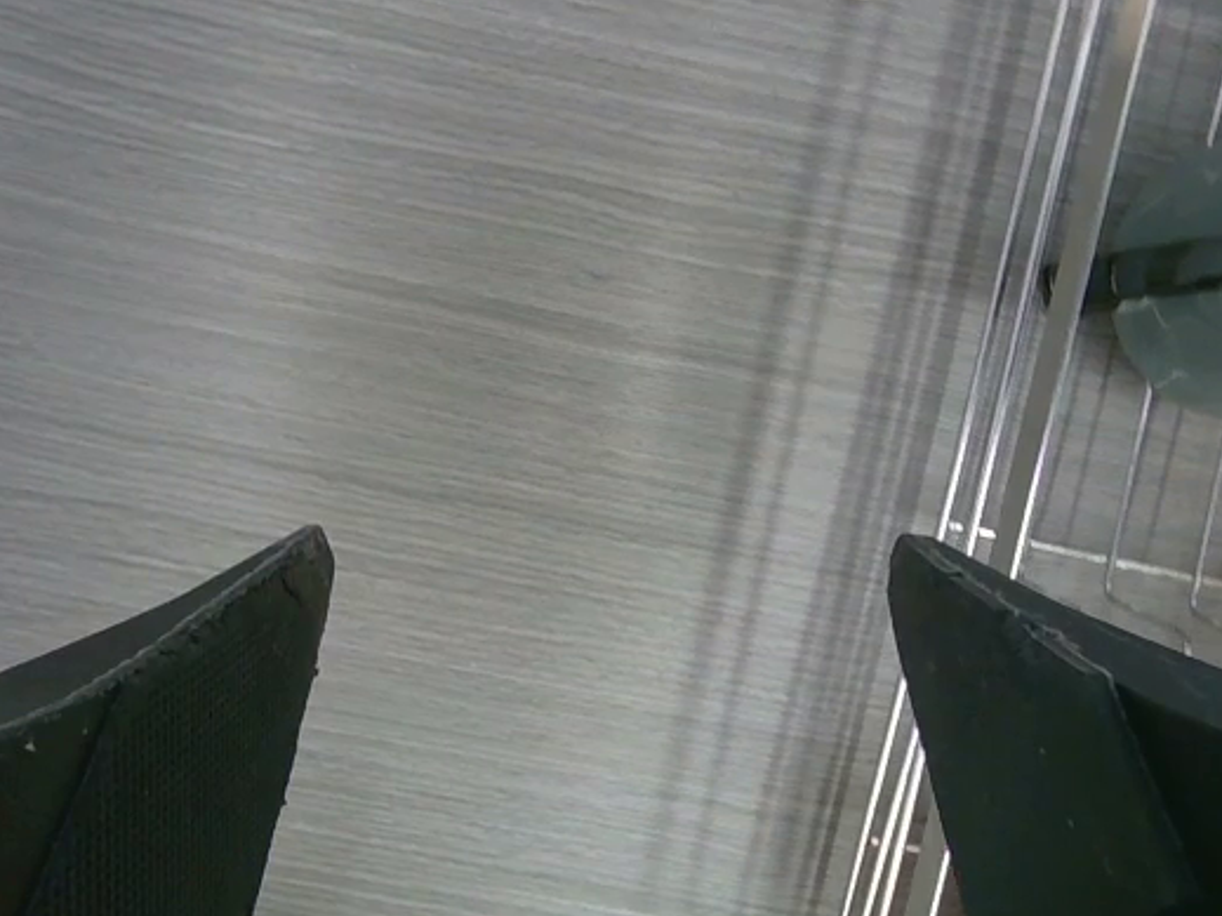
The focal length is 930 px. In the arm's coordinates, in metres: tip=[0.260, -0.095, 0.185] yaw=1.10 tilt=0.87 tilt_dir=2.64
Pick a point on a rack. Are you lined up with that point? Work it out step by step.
Rack: pixel (1220, 538)
Spot straight below the gripper: (605, 488)
Error right in the image ≈ 0.219 m
Error up in the image ≈ -0.019 m
Image right, in the arm's axes = (cos(yaw), sin(yaw)) = (cos(1.10), sin(1.10)) = (0.454, 0.891)
Image up, in the arm's axes = (-sin(yaw), cos(yaw)) = (-0.891, 0.454)
Move = error right × image right + error up × image up = 0.219 × (0.454, 0.891) + (-0.019) × (-0.891, 0.454) = (0.116, 0.187) m
Target = tip + move = (0.260, -0.095) + (0.116, 0.187) = (0.376, 0.092) m
Length of the move = √(0.116² + 0.187²) = 0.220 m
Lined up (within 0.02 m)? 0.220 ≥ 0.02, so no
